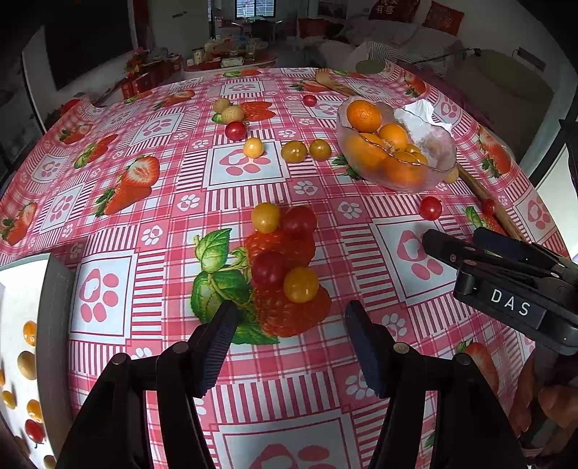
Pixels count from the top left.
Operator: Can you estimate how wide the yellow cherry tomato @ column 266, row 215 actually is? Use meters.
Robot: ~0.02 m
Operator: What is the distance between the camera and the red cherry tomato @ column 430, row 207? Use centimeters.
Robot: ~16 cm
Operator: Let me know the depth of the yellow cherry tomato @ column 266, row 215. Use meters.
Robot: ~0.14 m
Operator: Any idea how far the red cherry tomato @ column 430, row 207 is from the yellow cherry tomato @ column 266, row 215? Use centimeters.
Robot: ~13 cm
